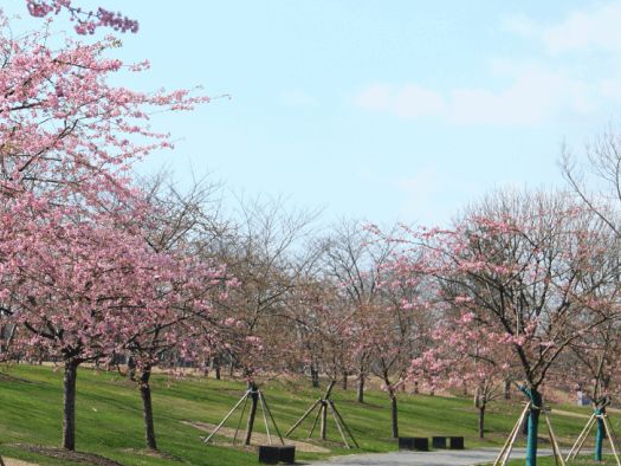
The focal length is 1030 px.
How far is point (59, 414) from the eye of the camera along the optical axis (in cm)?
3299

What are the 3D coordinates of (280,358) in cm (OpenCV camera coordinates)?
(-107, 448, 3672)

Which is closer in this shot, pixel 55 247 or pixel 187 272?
pixel 55 247

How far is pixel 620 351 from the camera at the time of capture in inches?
1661

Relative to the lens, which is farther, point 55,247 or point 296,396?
point 296,396

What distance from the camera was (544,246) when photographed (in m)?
25.7

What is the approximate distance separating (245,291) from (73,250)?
16.3 m

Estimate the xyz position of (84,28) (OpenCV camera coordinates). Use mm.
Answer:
(-1845, -1670, 8302)

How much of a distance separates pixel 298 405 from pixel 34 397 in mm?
21282

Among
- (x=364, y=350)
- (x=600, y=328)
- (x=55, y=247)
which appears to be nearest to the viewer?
(x=55, y=247)

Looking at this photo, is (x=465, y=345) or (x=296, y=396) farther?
(x=296, y=396)

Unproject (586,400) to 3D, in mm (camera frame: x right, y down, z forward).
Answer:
(20174, 12355, 78418)

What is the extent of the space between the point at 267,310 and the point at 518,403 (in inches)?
1566

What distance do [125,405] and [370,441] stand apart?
10.2 meters

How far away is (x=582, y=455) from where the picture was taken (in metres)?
40.5

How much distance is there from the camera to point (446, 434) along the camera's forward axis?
52698 millimetres

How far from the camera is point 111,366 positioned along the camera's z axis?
24356 millimetres

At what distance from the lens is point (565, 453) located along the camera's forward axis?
134 feet

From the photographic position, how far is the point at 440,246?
24.0 metres

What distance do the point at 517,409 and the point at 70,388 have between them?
1932 inches

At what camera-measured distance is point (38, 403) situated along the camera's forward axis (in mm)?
34904

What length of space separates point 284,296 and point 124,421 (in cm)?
955

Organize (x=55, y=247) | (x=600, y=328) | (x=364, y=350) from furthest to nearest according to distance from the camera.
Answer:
(x=364, y=350), (x=600, y=328), (x=55, y=247)
